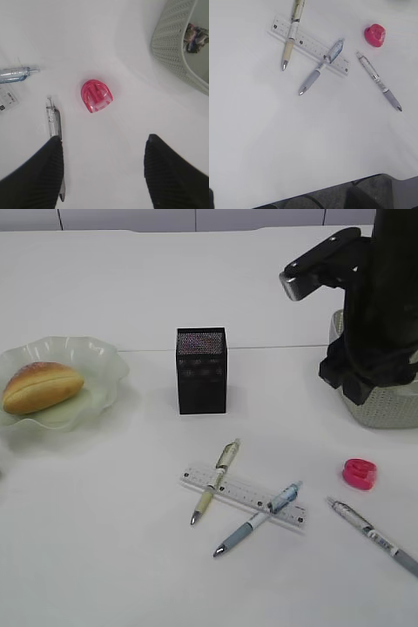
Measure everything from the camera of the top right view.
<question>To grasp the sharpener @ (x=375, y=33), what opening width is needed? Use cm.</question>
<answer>4.2 cm</answer>
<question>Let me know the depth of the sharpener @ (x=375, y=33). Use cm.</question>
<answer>56.6 cm</answer>
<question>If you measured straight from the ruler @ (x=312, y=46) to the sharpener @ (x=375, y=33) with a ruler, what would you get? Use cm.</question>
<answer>14.8 cm</answer>
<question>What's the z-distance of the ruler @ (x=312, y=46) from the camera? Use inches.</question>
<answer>19.9 in</answer>
